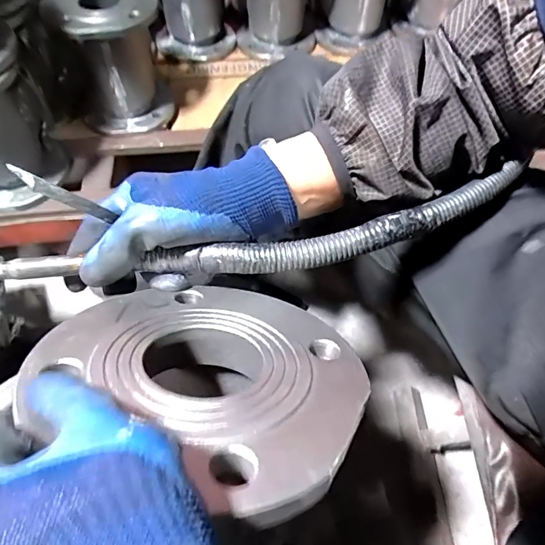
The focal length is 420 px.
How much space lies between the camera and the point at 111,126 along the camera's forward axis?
0.774 metres

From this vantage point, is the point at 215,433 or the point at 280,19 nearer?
the point at 215,433

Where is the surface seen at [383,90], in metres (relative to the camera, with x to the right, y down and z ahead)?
(0.077, -0.127, 0.295)

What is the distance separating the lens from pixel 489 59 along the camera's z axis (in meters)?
0.266

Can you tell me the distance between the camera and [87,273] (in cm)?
28.5

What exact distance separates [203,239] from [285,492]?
6.67 inches

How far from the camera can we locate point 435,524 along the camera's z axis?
53.0 cm

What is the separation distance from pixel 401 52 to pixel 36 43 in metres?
0.699

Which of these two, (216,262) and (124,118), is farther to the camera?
(124,118)

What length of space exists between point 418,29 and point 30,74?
0.819 m

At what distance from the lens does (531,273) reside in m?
0.331

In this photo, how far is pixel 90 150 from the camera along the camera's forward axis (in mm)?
794

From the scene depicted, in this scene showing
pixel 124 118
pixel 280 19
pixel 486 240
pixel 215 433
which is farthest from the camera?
pixel 280 19

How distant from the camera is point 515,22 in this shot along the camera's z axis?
24.1cm

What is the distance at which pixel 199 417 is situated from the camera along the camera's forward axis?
191mm

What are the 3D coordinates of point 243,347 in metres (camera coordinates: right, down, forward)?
(-0.018, 0.047, 0.265)

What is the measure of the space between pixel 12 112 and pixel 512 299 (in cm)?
68.8

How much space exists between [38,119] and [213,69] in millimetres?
380

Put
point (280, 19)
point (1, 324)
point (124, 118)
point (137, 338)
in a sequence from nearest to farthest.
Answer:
point (137, 338) < point (1, 324) < point (124, 118) < point (280, 19)

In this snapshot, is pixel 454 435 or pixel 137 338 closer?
pixel 137 338

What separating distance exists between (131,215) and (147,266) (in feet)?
0.150

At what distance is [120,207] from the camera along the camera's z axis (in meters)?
0.294

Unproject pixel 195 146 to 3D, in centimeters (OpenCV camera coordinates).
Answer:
(-14.9, -24.5, 81.9)
